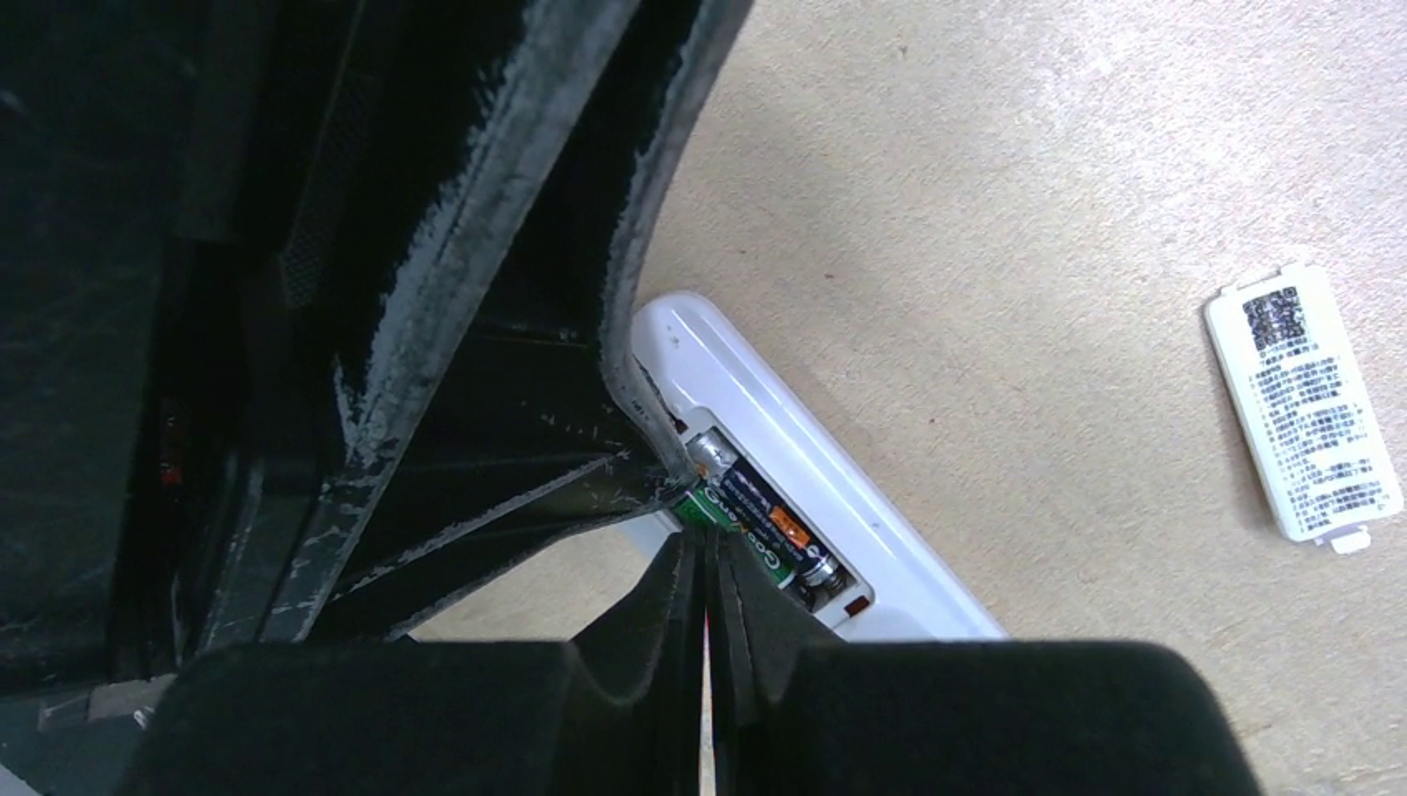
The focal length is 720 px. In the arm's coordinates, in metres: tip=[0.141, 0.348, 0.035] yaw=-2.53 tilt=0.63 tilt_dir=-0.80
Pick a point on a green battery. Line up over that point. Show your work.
Green battery: pixel (725, 511)
Where the gripper would land: (720, 498)
Error right in the picture ≈ 0.003 m
Error up in the picture ≈ 0.004 m
Picture right, in the arm's axes = (cos(yaw), sin(yaw)) = (cos(-2.53), sin(-2.53)) = (-0.819, -0.574)
Picture up, in the arm's axes = (-sin(yaw), cos(yaw)) = (0.574, -0.819)
Move = error right * picture right + error up * picture up = 0.003 * (-0.819, -0.574) + 0.004 * (0.574, -0.819) = (0.000, -0.005) m
New position = tip + move = (0.141, 0.348) + (0.000, -0.005) = (0.141, 0.343) m
Length of the move = sqrt(0.000^2 + (-0.005)^2) = 0.005 m
Lined up already (within 0.02 m)? 0.005 < 0.02, so yes
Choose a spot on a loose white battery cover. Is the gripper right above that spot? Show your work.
Loose white battery cover: pixel (1311, 407)
Where the gripper would land: (720, 498)
Error right in the picture ≈ 0.126 m
Error up in the picture ≈ 0.025 m
Picture right, in the arm's axes = (cos(yaw), sin(yaw)) = (cos(-2.53), sin(-2.53)) = (-0.819, -0.574)
Picture up, in the arm's axes = (-sin(yaw), cos(yaw)) = (0.574, -0.819)
Move = error right * picture right + error up * picture up = 0.126 * (-0.819, -0.574) + 0.025 * (0.574, -0.819) = (-0.089, -0.093) m
New position = tip + move = (0.141, 0.348) + (-0.089, -0.093) = (0.052, 0.255) m
Length of the move = sqrt((-0.089)^2 + (-0.093)^2) = 0.129 m
Lined up (within 0.02 m)? 0.129 >= 0.02, so no
